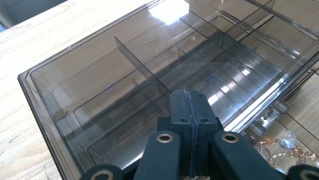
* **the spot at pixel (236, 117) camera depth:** 0.110 meters
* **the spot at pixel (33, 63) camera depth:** 0.295 meters
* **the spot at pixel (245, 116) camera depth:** 0.111 meters
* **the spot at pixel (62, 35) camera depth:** 0.322 meters
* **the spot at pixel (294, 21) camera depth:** 0.177 meters
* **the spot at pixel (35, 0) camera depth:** 1.403 meters
